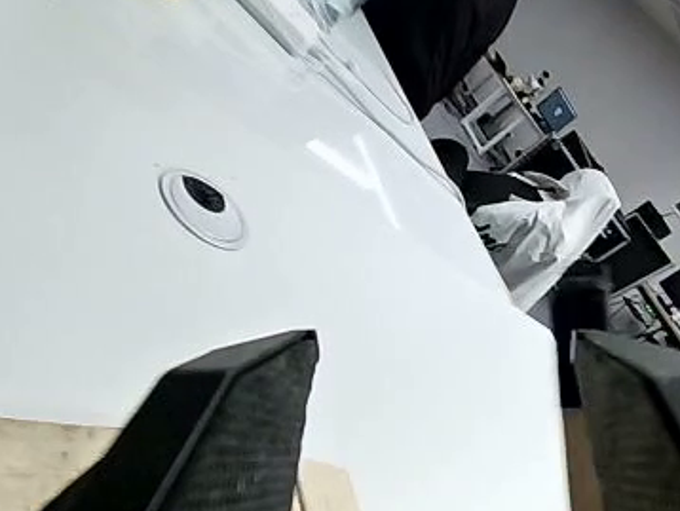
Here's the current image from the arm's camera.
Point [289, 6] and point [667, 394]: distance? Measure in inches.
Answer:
29.0
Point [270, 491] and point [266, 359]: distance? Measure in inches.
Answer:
0.8
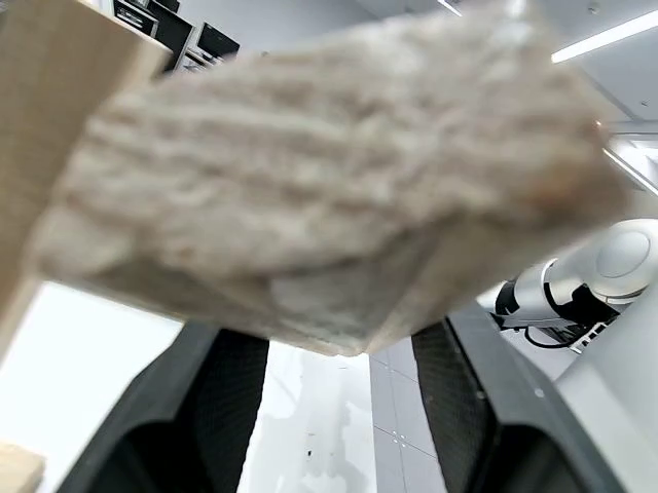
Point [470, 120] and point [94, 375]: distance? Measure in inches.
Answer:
12.1
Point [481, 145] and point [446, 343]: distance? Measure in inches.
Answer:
1.6
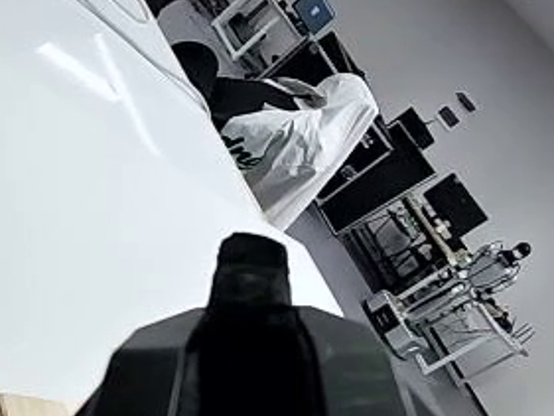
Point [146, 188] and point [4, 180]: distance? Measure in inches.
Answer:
7.2
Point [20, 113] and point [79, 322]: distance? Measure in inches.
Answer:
7.3
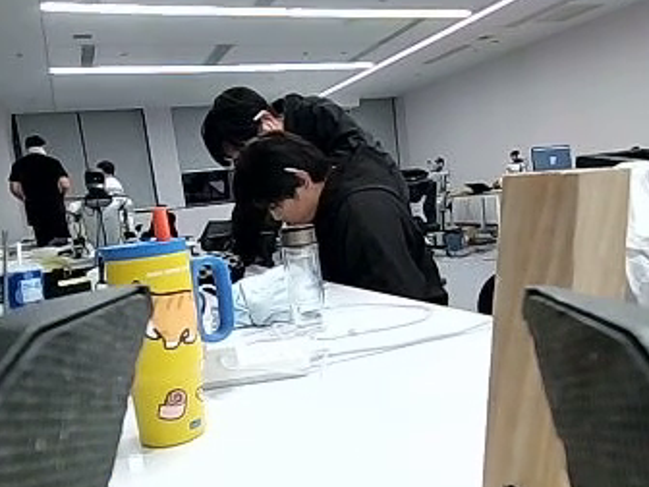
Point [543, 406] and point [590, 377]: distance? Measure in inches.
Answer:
3.3
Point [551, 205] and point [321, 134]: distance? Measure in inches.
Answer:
61.7
